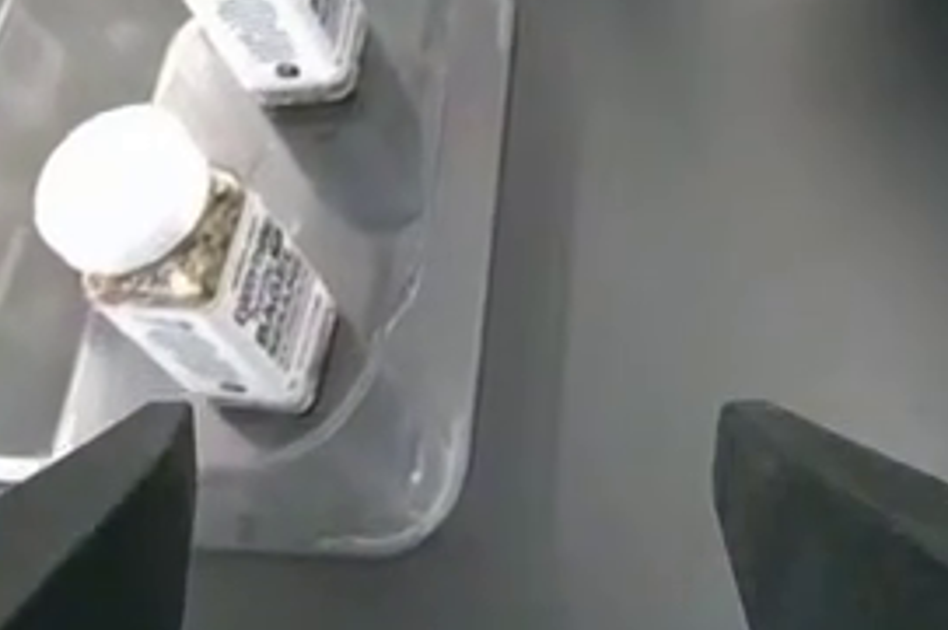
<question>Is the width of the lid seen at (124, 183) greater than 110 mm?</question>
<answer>no</answer>
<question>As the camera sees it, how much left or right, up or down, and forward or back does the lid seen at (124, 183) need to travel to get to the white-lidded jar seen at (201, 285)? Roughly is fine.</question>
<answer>19 mm right / 26 mm down / 10 mm forward</answer>
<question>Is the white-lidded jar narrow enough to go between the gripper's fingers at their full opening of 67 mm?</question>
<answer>yes</answer>
